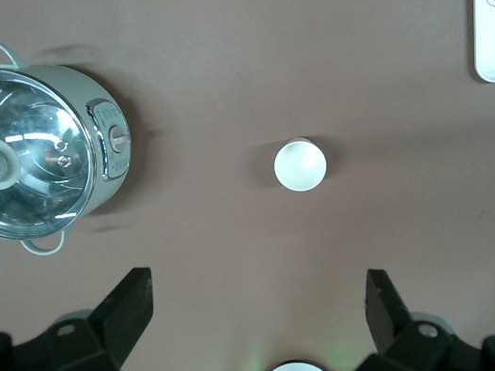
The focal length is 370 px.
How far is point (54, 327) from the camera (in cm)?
10.3
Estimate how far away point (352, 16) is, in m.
0.575
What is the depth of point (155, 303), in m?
0.699
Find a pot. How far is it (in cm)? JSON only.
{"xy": [54, 137], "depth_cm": 55.8}
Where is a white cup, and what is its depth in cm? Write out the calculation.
Location: (301, 163)
Edges: (282, 147), (318, 183)
Apparent size = √((318 − 282)² + (183 − 147)²) = 51 px
Physical size ≈ 7.6 cm
Distance from the camera = focal length × physical size / apparent size = 370 × 7.6 / 51 = 55.1 cm
